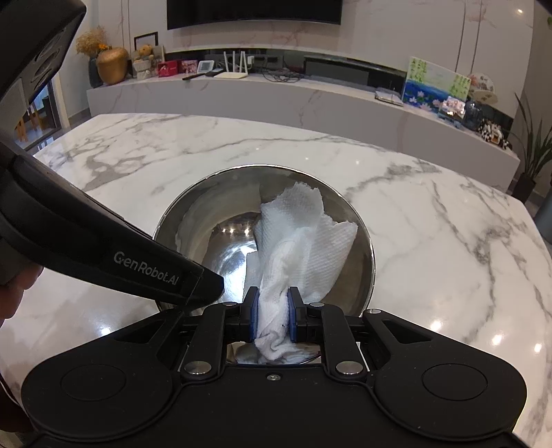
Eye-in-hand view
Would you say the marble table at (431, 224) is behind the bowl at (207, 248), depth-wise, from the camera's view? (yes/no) Yes
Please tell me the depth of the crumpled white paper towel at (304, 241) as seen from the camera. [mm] Roughly 132 mm
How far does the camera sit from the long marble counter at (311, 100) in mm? Roughly 1234 mm
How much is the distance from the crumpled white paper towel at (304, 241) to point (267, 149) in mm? Roughly 300 mm
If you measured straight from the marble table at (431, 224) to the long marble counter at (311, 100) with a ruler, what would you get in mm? Roughly 1175 mm
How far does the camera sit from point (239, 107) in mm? Roughly 1399 mm
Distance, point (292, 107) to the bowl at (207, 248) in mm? Roughly 1345 mm
